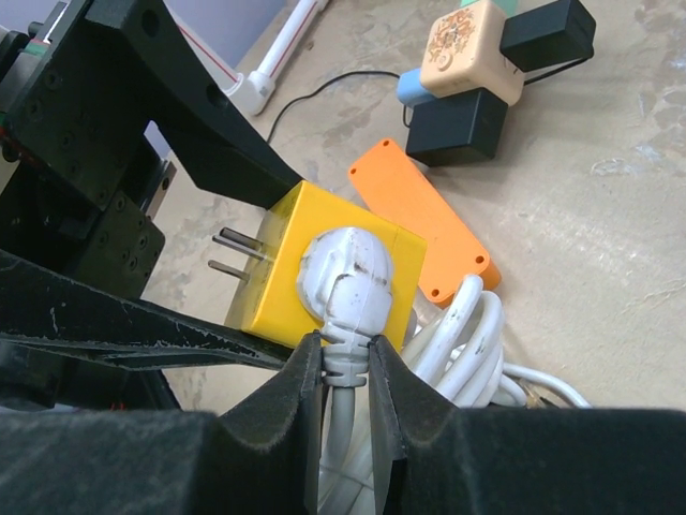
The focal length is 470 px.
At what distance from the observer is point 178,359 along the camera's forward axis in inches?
6.59

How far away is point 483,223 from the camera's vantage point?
34.7 centimetres

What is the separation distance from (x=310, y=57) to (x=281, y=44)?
3.9 centimetres

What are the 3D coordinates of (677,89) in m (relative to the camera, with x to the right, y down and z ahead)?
(0.226, -0.113, 0.307)

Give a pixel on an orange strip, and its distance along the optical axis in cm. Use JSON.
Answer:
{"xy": [420, 220], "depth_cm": 34.0}

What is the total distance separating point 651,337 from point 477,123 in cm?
17.5

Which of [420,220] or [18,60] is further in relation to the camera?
[420,220]

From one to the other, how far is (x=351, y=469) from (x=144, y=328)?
0.257 ft

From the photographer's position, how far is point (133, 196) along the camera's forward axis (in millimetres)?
198

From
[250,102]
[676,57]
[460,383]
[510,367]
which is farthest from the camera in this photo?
[250,102]

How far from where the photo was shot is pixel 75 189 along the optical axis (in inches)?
5.95

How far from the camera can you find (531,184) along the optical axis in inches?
13.29

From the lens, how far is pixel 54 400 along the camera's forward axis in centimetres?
42.4

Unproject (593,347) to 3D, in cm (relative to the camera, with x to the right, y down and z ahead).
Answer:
(14.9, 5.3, 27.1)

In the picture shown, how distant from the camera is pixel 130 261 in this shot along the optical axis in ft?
0.627

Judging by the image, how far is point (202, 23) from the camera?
0.641 metres

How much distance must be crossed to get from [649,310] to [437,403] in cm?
23.6

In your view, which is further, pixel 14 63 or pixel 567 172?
pixel 567 172
